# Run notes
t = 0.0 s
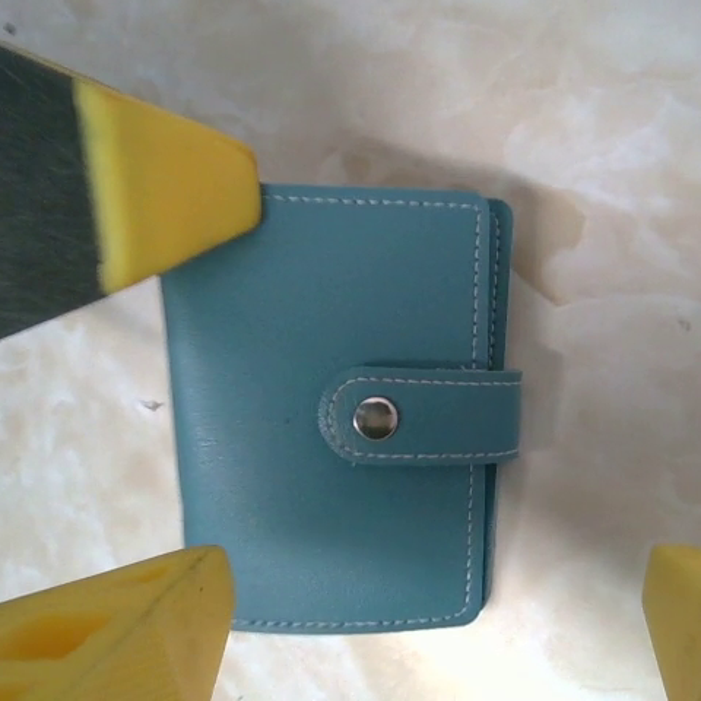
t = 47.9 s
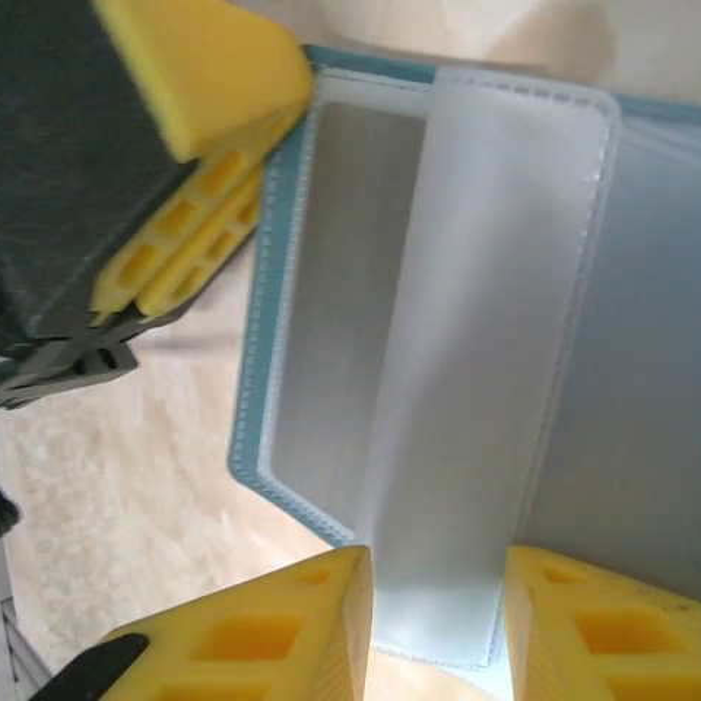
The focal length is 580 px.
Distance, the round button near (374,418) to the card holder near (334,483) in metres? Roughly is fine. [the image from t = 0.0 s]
0.02 m.
